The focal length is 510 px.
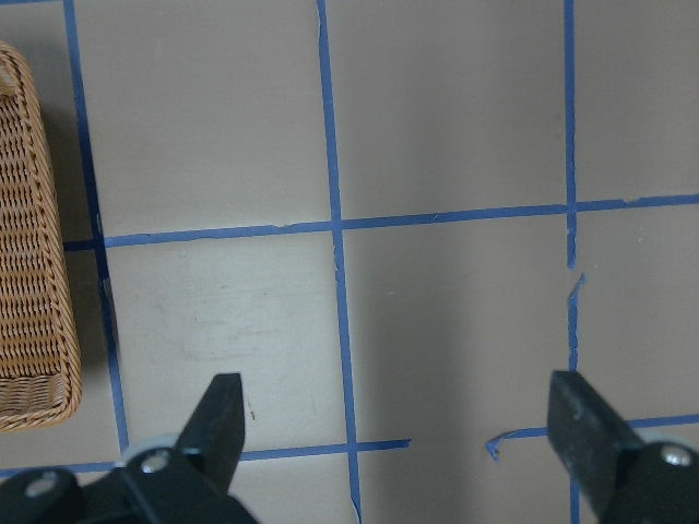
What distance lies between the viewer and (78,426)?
53.6 cm

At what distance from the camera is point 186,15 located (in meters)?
0.484

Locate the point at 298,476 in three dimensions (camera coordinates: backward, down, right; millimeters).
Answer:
(-549, 233, -64)

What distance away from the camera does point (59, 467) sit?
542 millimetres

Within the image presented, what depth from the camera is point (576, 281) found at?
529 millimetres

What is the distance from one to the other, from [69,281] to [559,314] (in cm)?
50.4

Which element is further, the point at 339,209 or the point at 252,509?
the point at 252,509

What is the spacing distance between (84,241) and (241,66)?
0.769 ft

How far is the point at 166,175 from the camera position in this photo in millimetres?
503

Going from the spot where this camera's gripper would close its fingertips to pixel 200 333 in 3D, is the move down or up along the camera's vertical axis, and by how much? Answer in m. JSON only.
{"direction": "down", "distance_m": 0.037}

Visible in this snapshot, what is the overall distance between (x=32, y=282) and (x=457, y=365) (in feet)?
1.428

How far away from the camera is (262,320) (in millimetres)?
526

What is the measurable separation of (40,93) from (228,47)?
18.7cm

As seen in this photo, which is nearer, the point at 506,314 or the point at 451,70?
the point at 451,70

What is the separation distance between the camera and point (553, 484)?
0.559m

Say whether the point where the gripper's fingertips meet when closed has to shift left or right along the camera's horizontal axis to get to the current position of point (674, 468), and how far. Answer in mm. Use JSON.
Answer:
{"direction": "right", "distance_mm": 47}

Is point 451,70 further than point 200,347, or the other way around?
point 200,347

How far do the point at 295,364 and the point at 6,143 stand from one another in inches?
13.84

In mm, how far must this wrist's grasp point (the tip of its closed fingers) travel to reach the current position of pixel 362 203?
365

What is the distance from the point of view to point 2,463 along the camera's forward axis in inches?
21.23

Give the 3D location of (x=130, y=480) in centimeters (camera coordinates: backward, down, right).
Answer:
(-9.4, 4.1, -4.2)

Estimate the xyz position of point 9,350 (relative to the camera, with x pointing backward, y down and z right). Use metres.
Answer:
(-0.513, 0.092, -0.352)

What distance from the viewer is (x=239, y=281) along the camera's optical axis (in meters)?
0.520

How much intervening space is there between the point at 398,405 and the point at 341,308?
121mm

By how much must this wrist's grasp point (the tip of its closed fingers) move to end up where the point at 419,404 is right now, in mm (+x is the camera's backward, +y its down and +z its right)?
(-383, 115, 54)
